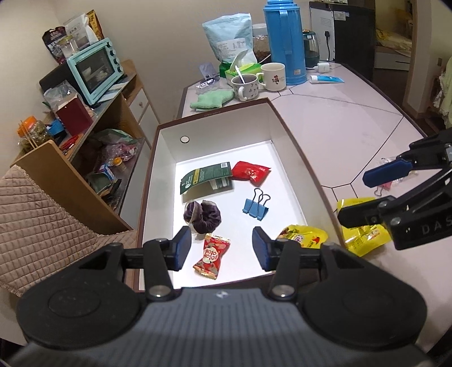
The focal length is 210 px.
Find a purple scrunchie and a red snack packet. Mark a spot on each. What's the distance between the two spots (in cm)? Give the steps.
Purple scrunchie: pixel (204, 216), depth ~ 35.8 cm
Red snack packet: pixel (215, 246), depth ~ 32.9 cm
Offset in the image plane ~ 5.0 cm
Depth offset = 35.8 - 32.9 = 2.9 cm
Distance = sqrt(offset in the image plane**2 + depth offset**2) = sqrt(5.0**2 + 2.9**2) = 5.8 cm
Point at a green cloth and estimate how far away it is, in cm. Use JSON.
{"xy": [214, 98], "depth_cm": 64.2}
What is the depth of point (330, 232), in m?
0.226
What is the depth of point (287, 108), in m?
0.572
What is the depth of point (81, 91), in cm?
78.8
